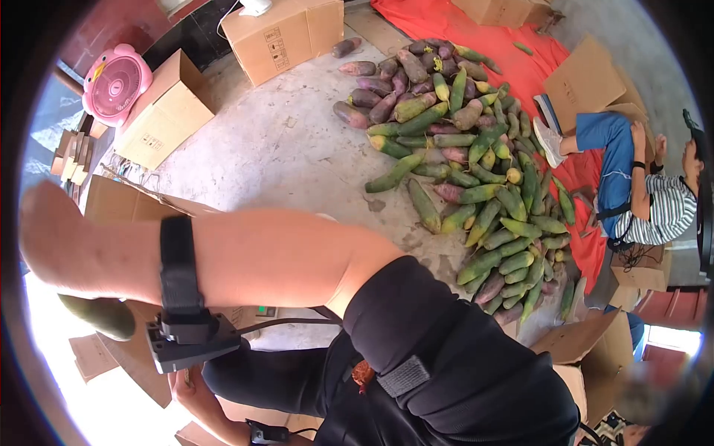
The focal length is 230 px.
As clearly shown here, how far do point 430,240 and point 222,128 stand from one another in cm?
101.3

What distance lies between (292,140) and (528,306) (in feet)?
3.746

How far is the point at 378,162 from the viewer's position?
81.5cm

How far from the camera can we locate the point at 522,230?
676mm

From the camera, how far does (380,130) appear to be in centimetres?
79.3

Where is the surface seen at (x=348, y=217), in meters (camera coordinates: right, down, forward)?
(-0.067, -0.020, 0.788)

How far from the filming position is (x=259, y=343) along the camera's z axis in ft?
2.364

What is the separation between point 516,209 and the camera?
660 mm

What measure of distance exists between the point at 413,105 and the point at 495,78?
0.644m

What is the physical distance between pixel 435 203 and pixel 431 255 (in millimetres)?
191

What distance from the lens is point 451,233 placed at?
0.781m

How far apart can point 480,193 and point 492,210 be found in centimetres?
7.1

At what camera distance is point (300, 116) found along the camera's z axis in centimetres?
82.8

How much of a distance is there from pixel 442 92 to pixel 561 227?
2.404ft

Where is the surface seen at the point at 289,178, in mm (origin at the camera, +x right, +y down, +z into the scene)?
(-293, -166, 804)

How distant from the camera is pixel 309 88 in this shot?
853 mm

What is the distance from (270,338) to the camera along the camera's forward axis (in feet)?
2.402

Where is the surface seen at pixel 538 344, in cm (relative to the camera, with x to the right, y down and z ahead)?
(73.5, 52.6, 67.6)
